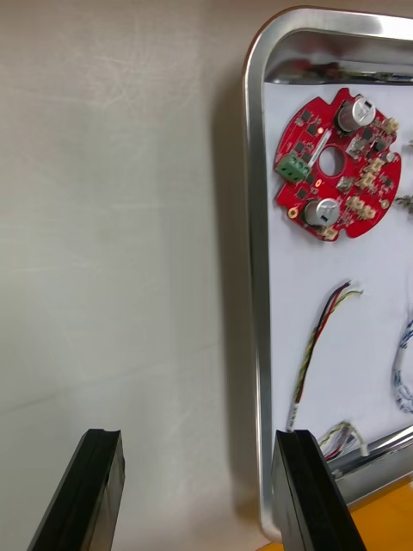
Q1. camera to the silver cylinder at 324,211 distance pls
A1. about 19.9 centimetres

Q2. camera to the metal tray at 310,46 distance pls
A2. about 17.6 centimetres

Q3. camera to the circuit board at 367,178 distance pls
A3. about 21.5 centimetres

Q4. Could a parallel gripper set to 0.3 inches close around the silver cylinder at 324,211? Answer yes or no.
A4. no

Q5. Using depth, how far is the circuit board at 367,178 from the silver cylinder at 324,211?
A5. about 4.5 centimetres

